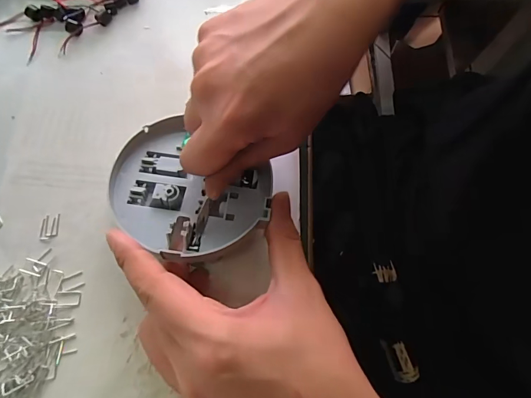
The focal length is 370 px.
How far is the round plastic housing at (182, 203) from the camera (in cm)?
24.1
